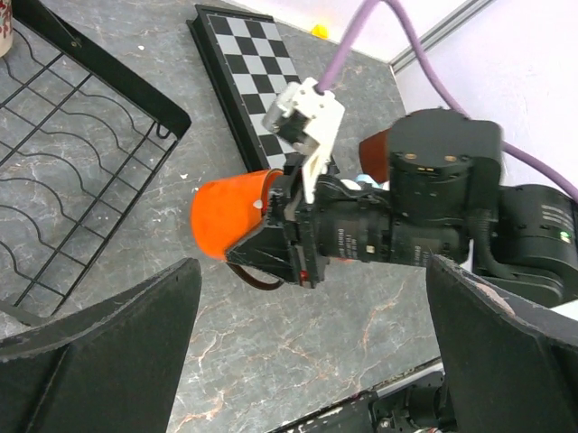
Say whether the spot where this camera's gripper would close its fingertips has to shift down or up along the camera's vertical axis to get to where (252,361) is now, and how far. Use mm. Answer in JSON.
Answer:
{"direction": "down", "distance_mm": 171}

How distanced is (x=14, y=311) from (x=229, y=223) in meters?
0.197

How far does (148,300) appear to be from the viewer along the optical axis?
0.106 m

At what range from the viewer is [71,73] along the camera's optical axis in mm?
483

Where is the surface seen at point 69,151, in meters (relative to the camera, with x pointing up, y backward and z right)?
(0.073, -0.454, -0.245)

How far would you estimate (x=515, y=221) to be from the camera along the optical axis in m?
0.252

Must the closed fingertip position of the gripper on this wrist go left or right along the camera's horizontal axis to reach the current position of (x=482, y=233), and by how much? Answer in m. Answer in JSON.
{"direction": "right", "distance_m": 0.115}

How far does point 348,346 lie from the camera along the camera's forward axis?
24.13 inches

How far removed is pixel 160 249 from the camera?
0.496m

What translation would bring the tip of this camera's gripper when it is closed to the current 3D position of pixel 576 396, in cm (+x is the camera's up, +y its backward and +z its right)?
(-1.1, 8.9, 3.8)

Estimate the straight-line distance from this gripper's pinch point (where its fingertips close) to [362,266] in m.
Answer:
0.560

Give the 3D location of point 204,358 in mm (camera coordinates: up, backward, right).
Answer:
(-173, -482, -102)

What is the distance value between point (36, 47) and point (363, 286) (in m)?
0.567

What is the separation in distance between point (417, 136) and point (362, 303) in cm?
47.8

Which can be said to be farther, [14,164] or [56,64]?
[56,64]

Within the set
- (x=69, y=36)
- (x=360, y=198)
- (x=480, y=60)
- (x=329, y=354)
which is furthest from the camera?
(x=480, y=60)

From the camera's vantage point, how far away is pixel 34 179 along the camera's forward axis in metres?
0.425

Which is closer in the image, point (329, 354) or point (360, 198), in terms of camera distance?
point (360, 198)

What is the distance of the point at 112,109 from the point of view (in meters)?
0.498

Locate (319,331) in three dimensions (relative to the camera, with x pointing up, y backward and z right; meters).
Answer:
(-0.175, -0.591, 0.047)

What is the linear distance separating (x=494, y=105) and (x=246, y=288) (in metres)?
0.674

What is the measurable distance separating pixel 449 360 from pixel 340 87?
2.581ft

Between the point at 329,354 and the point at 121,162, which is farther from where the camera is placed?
the point at 329,354

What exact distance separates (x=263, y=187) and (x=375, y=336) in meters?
0.410

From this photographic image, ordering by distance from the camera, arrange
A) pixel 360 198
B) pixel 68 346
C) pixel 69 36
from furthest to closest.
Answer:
pixel 69 36 → pixel 360 198 → pixel 68 346

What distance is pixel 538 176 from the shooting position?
75.0 cm

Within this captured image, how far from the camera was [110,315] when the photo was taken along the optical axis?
3.69 inches
